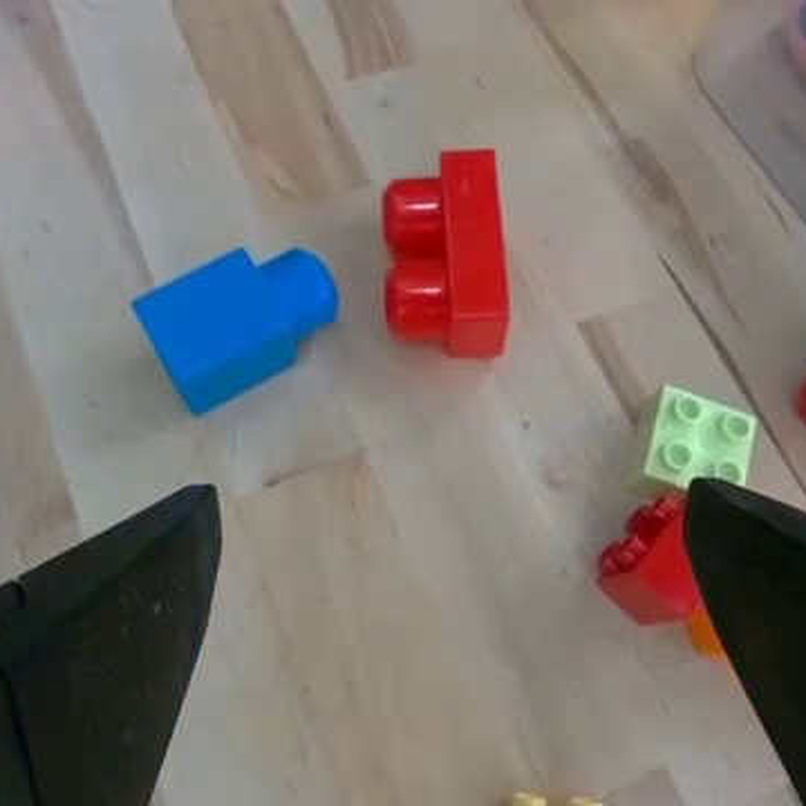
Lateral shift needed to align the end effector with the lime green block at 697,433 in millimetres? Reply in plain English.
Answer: 81 millimeters to the right to line up with the lime green block at 697,433.
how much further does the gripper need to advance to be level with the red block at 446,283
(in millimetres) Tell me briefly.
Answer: Approximately 131 millimeters.
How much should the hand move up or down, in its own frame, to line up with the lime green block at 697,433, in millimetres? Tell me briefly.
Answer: It's 34 millimeters down in the gripper's frame.
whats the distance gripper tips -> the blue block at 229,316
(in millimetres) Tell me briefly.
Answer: Around 130 millimeters, I'd say.
